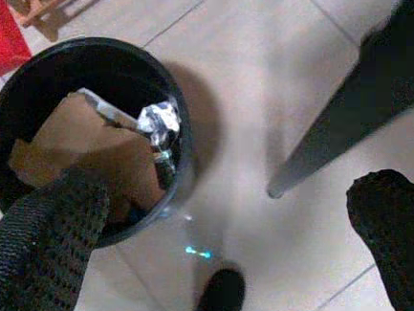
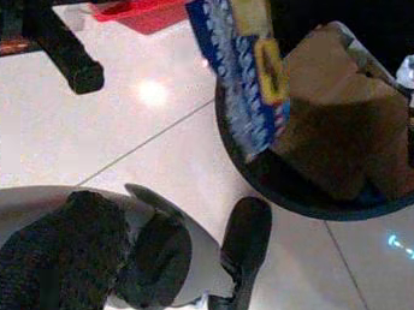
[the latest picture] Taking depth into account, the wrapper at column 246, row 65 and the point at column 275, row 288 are 41.6cm apart.
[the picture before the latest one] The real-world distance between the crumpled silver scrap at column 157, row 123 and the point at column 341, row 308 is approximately 40.1cm.
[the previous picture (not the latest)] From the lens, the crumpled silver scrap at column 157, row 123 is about 57.0cm away.
